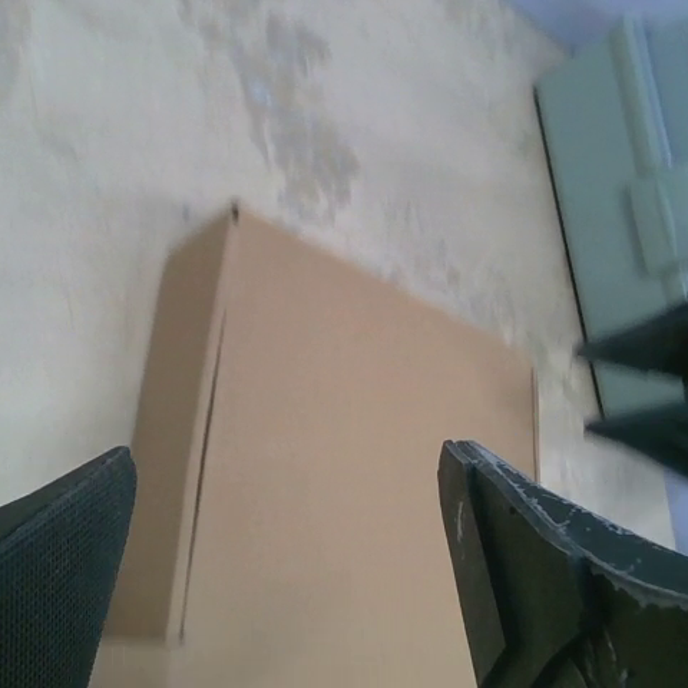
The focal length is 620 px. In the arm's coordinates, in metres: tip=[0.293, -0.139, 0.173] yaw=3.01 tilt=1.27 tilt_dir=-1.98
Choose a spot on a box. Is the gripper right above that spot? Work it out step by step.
Box: pixel (317, 379)
Going straight down, the gripper lands at: (60, 496)
Gap right in the image ≈ 0.090 m
Gap up in the image ≈ 0.056 m
Image right, in the arm's axes = (cos(yaw), sin(yaw)) = (cos(3.01), sin(3.01)) = (-0.991, 0.131)
Image up, in the arm's axes = (-sin(yaw), cos(yaw)) = (-0.131, -0.991)
Move = gap right × image right + gap up × image up = 0.090 × (-0.991, 0.131) + 0.056 × (-0.131, -0.991) = (-0.097, -0.044) m
New position = tip + move = (0.293, -0.139) + (-0.097, -0.044) = (0.196, -0.183) m
Distance to move = √((-0.097)² + (-0.044)²) = 0.107 m
Lined up (within 0.02 m)? 0.107 ≥ 0.02, so no
